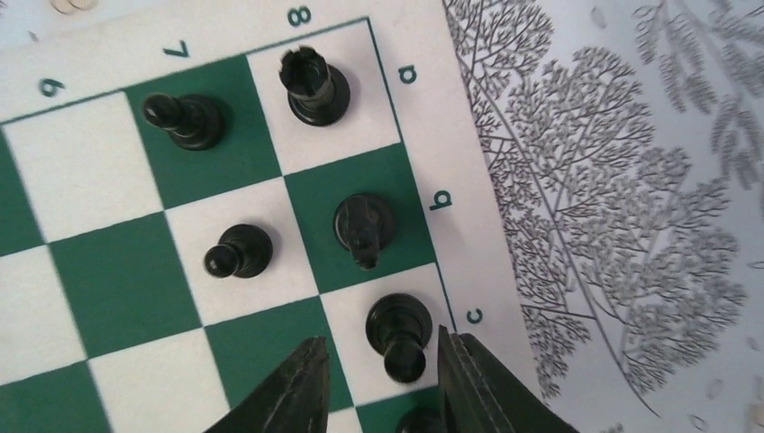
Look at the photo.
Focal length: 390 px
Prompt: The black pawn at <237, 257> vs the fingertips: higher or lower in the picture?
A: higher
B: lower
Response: A

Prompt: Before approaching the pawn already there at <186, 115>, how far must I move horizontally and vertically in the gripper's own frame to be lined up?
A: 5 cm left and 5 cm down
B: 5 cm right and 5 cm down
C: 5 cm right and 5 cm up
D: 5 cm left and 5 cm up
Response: D

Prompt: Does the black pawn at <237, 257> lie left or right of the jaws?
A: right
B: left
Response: B

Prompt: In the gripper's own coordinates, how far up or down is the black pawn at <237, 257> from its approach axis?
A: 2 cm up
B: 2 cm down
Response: A

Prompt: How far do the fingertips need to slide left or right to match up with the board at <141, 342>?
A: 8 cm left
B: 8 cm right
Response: A

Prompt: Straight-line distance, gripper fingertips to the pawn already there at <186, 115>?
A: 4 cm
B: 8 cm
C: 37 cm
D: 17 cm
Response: B

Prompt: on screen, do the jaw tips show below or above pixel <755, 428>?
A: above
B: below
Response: A

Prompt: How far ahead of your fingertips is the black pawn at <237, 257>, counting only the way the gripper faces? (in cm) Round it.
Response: 1 cm.

